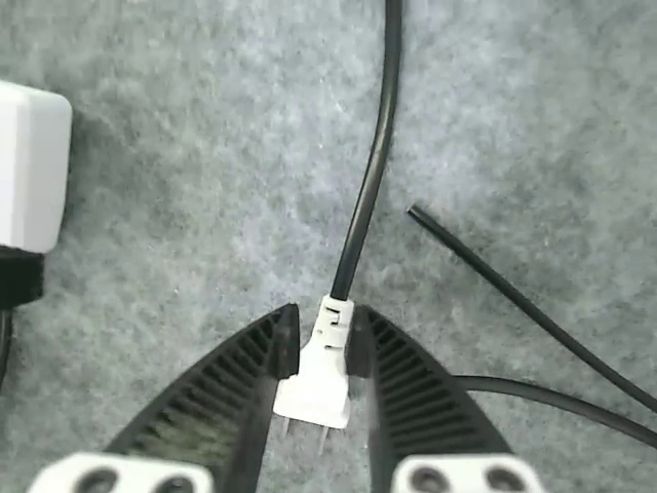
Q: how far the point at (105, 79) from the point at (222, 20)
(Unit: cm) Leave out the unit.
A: 4.5
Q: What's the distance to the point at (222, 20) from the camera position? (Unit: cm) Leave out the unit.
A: 15.8
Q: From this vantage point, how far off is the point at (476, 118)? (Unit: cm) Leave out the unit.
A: 14.7
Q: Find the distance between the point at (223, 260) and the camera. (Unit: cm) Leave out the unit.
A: 15.9
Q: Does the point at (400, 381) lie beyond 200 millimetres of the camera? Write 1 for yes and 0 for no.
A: 0
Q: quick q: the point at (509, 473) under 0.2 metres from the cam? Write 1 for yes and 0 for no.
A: 1
